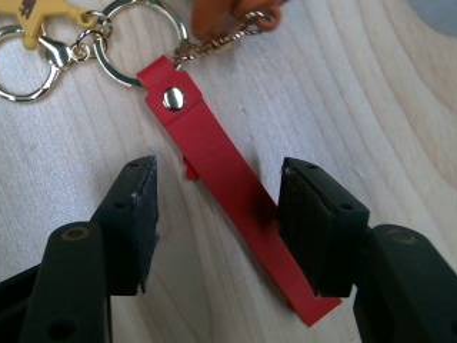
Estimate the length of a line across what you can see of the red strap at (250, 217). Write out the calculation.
Physical size ≈ 10.9 cm
Edge pixels: (149, 66), (319, 319)
Size in the image = √((319 − 149)² + (319 − 66)²) = 305 px
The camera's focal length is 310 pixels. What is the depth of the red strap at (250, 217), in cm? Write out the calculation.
Distance from the camera = focal length × physical size / size in the image = 310 × 10.9 / 305 = 11.1 cm
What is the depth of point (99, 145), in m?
0.106
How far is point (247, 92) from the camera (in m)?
0.111
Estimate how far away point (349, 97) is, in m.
0.117
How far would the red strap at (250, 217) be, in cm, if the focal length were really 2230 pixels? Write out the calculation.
Distance from the camera = focal length × physical size / size in the image = 2230 × 10.9 / 305 = 79.7 cm
